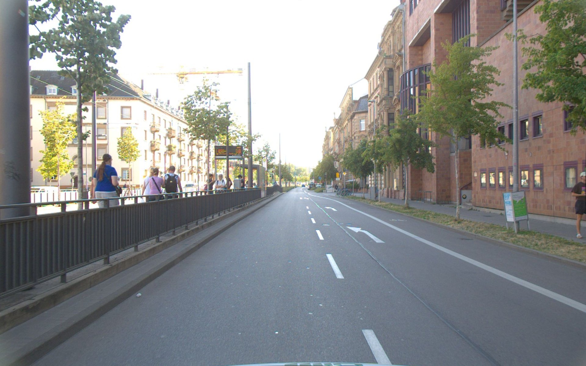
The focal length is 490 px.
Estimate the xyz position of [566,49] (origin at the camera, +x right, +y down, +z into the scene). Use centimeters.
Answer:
(566, -262, 1040)

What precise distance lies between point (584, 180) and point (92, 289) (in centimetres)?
1272

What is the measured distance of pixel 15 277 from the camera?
493cm

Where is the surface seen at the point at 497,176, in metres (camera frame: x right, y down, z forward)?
(9.65, -0.18, 23.80)

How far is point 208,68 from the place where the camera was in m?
20.5

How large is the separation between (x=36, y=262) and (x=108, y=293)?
123 centimetres

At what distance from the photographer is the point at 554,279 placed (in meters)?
8.53

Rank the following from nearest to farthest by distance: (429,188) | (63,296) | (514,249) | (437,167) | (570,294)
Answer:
1. (63,296)
2. (570,294)
3. (514,249)
4. (437,167)
5. (429,188)

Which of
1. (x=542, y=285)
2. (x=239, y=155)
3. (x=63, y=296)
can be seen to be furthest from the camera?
(x=239, y=155)

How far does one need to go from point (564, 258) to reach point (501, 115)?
46.2ft

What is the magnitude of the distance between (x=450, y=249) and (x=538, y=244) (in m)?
2.45

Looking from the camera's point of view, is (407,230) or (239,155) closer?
(407,230)

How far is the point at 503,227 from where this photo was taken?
1698 centimetres

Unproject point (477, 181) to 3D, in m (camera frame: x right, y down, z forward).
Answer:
(9.67, 0.10, 26.54)

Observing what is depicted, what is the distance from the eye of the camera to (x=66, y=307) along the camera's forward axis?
18.4ft

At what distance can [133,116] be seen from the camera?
79884 mm

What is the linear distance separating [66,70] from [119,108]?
75.8 meters

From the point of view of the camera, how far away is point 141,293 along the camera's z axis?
6.74m

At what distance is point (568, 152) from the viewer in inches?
686

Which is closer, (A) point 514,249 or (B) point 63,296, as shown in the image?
(B) point 63,296

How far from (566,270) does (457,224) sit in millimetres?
9501

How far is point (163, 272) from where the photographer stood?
8.25 m

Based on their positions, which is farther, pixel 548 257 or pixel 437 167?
pixel 437 167
